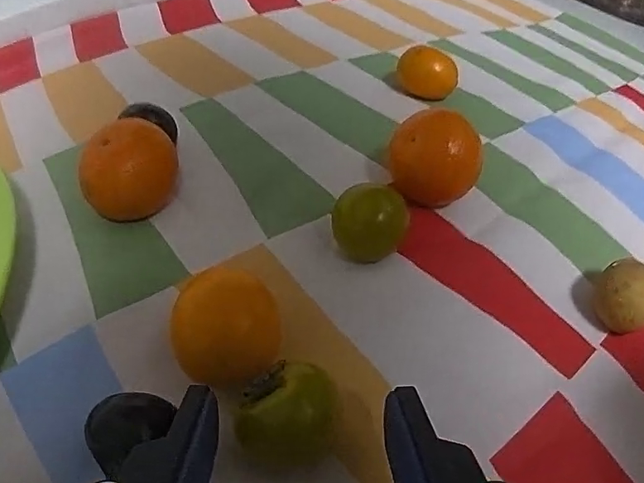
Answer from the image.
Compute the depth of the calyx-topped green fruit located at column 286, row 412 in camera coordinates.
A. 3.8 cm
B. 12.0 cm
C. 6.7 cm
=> B
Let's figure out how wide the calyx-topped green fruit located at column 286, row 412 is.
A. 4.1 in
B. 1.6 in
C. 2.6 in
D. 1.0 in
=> D
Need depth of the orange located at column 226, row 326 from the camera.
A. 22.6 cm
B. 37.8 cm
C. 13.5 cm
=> C
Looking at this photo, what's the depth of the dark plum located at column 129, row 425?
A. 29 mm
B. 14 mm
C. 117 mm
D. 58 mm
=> C
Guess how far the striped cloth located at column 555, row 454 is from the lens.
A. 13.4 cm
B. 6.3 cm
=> A
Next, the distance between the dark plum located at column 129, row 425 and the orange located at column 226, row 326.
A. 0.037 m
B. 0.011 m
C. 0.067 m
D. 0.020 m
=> A
